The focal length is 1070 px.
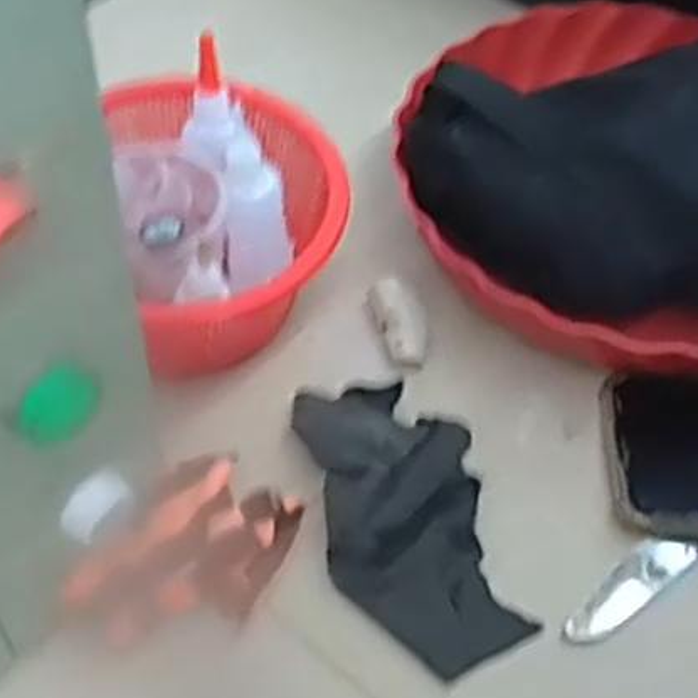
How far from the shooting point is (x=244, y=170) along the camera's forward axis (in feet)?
1.589

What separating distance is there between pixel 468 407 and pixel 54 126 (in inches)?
10.71

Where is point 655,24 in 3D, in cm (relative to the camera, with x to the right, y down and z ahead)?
(16.6, -17.7, 58.6)

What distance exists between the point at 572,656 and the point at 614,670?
1.6cm

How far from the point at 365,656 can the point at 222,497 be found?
8.4 cm

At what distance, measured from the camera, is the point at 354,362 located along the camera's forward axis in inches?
19.52

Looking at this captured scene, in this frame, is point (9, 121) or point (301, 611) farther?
point (301, 611)

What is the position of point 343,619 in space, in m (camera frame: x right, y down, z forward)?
(-0.003, 0.104, 0.419)

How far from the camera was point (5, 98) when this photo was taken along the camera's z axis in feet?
0.799

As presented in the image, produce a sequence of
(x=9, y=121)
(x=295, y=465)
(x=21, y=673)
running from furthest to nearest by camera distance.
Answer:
(x=295, y=465) > (x=21, y=673) > (x=9, y=121)

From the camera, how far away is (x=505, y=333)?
0.511 metres

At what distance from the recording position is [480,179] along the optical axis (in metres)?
0.511

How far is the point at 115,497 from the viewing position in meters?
0.367

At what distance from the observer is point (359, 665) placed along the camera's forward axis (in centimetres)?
41.3

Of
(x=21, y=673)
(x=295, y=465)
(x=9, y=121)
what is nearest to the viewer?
(x=9, y=121)

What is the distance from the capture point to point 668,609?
0.438 m

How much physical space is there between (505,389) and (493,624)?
112 mm

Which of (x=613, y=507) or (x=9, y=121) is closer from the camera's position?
(x=9, y=121)

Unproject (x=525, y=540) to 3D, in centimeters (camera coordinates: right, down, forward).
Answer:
(7.2, 7.9, 45.3)

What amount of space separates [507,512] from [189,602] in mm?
138

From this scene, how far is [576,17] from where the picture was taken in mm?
596

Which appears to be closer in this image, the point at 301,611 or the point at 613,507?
the point at 301,611

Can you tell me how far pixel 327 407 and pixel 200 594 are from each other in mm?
106
